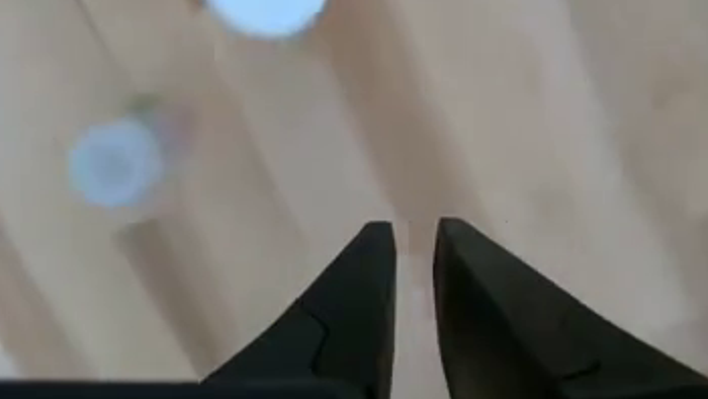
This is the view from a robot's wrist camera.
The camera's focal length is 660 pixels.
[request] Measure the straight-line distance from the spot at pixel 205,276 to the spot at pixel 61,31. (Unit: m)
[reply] 0.136 m
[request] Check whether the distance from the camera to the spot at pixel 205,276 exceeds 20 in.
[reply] nope
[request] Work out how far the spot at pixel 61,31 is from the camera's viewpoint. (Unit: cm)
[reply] 29.5 cm
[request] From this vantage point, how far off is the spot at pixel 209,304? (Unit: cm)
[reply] 34.4 cm
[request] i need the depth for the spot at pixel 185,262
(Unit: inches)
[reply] 13.2 in
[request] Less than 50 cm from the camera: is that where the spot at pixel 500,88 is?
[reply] yep
